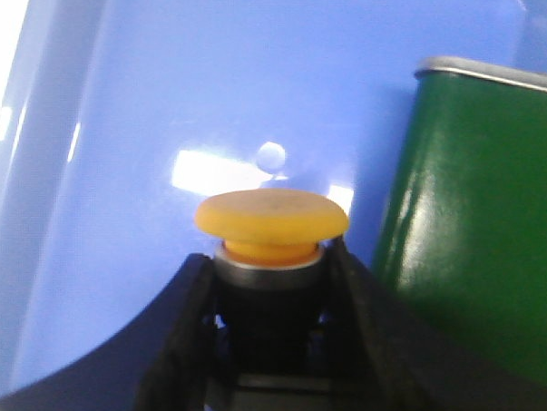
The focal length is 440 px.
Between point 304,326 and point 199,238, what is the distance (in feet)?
0.428

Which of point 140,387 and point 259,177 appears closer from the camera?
point 140,387

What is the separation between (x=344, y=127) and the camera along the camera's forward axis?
23.0 cm

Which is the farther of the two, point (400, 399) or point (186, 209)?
point (186, 209)

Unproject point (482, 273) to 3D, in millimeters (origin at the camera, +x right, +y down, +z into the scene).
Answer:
(76, 25, 164)

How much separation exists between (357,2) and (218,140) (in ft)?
0.336

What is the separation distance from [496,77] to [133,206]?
0.179 metres

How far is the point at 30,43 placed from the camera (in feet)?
0.677

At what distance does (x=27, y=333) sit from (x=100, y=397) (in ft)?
0.694

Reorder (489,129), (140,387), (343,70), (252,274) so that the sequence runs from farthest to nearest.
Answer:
(343,70) → (489,129) → (252,274) → (140,387)

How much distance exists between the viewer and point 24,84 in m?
0.208

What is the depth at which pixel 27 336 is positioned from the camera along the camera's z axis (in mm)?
239

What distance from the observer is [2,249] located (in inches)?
8.51

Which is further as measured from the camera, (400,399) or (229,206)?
(229,206)

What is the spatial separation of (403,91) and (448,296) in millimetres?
112

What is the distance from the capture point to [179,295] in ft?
0.324

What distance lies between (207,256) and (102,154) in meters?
0.142

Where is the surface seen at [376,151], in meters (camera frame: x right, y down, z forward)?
(0.053, -0.028, 0.230)

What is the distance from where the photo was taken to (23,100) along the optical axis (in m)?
0.208

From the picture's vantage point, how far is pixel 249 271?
10.8cm

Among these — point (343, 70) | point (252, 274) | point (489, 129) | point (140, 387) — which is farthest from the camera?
point (343, 70)

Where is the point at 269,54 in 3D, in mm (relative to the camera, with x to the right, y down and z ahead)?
(-2, -79, 231)

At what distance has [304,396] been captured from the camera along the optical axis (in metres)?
0.109
